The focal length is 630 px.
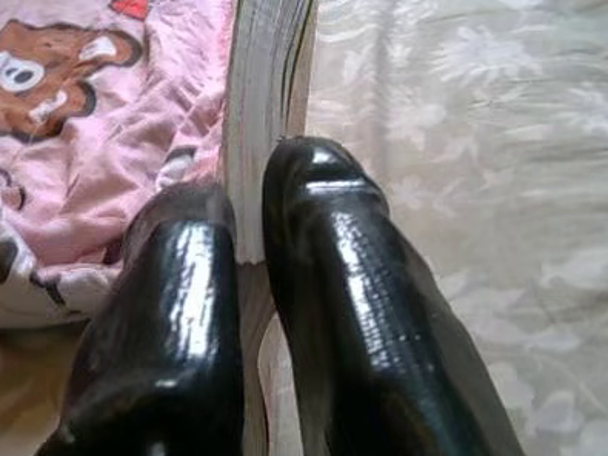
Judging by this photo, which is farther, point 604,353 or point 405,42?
point 405,42

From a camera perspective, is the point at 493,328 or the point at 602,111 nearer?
the point at 493,328

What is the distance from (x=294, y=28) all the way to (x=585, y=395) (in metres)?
0.267

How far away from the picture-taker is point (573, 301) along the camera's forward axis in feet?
1.130

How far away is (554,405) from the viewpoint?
0.302 meters

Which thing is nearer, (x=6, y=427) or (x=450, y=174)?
(x=6, y=427)

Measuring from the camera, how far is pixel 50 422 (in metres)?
0.312

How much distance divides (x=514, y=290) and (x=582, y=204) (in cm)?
8.5

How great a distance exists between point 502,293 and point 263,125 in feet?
0.934

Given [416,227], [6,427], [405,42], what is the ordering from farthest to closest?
1. [405,42]
2. [416,227]
3. [6,427]

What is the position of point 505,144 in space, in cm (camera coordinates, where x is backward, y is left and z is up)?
(-44.6, -13.9, 5.8)

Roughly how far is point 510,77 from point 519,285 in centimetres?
21.4

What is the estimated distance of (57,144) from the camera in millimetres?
474

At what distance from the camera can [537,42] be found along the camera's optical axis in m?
0.536

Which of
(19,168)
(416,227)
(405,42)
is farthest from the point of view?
(405,42)

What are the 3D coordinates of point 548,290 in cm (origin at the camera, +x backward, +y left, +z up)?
(-35.1, -13.3, -3.4)

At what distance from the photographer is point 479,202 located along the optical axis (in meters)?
0.405

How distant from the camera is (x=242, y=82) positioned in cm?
9.7

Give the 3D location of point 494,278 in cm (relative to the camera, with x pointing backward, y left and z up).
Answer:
(-36.0, -10.7, -2.9)

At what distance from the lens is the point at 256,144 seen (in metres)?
0.095

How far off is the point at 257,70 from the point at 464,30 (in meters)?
0.510

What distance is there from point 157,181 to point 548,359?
0.841 ft

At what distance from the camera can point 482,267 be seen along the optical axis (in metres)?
0.367
